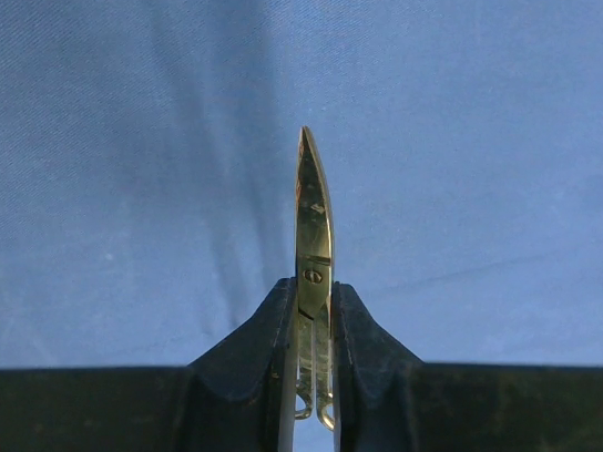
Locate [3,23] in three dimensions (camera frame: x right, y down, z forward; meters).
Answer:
(-0.077, -0.052, 0.126)

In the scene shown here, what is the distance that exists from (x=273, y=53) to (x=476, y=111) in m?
0.076

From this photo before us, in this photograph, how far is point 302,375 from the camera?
130 millimetres

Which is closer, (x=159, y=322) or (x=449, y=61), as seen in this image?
(x=449, y=61)

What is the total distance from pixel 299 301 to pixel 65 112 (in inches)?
3.45

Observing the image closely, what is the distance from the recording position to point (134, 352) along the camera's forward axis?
20.4 centimetres

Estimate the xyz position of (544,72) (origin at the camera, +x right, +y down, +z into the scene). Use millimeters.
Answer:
(86, -54, 166)

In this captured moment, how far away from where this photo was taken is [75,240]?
0.167 metres

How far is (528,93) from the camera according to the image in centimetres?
16.9

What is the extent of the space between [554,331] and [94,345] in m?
0.235

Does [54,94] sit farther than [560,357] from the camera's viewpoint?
No

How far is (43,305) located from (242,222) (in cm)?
8.0

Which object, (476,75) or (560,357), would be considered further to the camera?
(560,357)

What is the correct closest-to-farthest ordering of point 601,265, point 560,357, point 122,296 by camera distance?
point 122,296 → point 601,265 → point 560,357

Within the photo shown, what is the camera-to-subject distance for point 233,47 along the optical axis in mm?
140

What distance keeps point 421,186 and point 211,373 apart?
0.129m

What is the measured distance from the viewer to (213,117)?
15.2 cm

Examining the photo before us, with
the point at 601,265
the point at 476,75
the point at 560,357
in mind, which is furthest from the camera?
the point at 560,357

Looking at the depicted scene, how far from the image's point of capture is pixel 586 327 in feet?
0.867

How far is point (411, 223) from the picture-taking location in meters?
0.194

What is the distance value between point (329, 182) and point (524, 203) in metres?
0.089

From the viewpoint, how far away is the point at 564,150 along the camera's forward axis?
0.187m

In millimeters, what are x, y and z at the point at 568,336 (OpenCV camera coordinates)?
(153, 63, 265)
